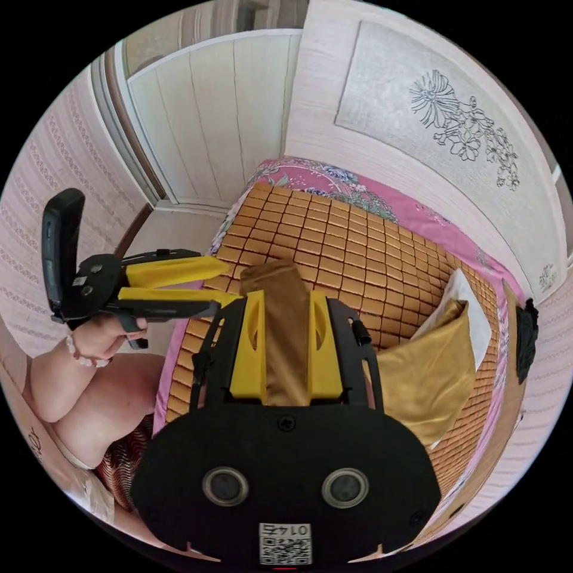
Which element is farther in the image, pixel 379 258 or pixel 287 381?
pixel 379 258

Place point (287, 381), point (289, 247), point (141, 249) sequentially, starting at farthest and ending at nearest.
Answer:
point (141, 249) > point (289, 247) > point (287, 381)

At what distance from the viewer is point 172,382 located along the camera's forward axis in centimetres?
20.7

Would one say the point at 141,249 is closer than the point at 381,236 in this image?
No

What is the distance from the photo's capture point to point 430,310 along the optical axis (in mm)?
266

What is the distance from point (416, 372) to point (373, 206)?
0.37m

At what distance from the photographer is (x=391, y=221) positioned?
341 mm

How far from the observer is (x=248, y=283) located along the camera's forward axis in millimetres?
253

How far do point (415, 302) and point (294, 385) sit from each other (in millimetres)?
269

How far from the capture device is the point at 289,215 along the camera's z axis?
313 mm

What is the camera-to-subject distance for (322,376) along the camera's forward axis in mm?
63

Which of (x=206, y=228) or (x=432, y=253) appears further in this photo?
(x=206, y=228)

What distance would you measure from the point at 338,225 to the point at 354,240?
43 mm

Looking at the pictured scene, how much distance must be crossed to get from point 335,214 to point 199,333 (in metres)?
0.34

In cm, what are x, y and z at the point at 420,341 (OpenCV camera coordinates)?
(20.8, 7.9, 20.5)

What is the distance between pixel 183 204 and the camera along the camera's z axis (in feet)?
3.38

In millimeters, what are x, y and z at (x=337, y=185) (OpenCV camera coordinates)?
(125, -265, 364)

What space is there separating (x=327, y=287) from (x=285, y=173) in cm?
32.0

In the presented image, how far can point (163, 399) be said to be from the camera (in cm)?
19.9

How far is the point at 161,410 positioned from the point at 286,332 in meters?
0.26

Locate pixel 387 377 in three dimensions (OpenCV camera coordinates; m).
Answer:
(0.141, 0.123, 0.192)

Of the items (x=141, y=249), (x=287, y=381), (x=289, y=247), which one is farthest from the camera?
(x=141, y=249)

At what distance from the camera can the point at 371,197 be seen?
0.36 meters
